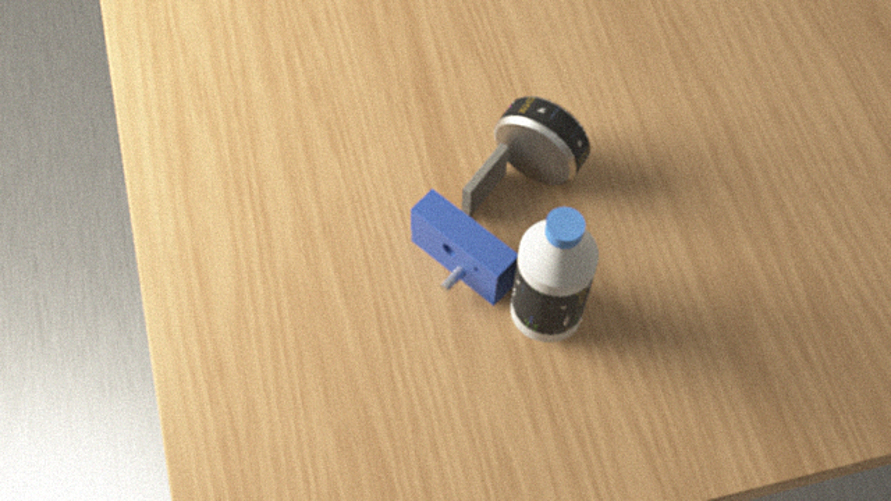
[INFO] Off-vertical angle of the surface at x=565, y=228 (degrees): 90
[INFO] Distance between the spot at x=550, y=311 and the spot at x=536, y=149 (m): 0.163
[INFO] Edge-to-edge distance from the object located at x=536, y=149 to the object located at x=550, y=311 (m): 0.084
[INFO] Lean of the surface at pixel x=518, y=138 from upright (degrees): 0
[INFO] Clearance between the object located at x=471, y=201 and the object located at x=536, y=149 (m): 0.005
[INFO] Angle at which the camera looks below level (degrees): 61
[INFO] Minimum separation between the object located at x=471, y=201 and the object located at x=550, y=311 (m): 0.082
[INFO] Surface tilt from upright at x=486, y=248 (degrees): 90
